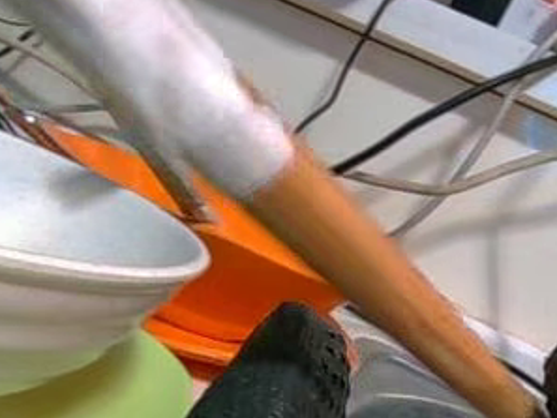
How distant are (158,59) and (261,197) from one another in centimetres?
1.3

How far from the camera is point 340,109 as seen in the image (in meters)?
0.597

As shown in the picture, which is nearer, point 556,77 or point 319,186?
point 319,186

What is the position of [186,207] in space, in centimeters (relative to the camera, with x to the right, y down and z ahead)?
(-3.5, 0.0, 30.4)

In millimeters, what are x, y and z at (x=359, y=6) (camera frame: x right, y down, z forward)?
(62, -152, 581)

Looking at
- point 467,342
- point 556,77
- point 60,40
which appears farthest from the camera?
point 556,77

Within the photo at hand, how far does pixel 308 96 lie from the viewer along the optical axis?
60.6 centimetres

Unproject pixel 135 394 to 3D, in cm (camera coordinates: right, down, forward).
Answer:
(-4.6, 6.1, 25.1)

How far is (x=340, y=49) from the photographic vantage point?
0.603 metres

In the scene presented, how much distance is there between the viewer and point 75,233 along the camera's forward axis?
26.7 cm

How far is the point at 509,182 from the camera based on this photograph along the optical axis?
1.846 feet

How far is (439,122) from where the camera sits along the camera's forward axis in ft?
1.874

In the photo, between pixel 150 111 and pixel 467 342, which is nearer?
pixel 150 111

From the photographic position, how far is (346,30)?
60.3 centimetres

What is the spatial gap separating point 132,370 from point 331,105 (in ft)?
1.208

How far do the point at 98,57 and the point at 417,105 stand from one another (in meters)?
0.544

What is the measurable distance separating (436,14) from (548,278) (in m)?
0.217

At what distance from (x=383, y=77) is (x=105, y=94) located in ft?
1.803

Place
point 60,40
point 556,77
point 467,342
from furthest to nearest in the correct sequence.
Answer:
point 556,77
point 467,342
point 60,40

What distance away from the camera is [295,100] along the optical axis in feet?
1.997

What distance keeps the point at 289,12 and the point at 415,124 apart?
6.86 inches

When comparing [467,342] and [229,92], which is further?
[467,342]

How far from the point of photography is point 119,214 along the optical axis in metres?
0.270
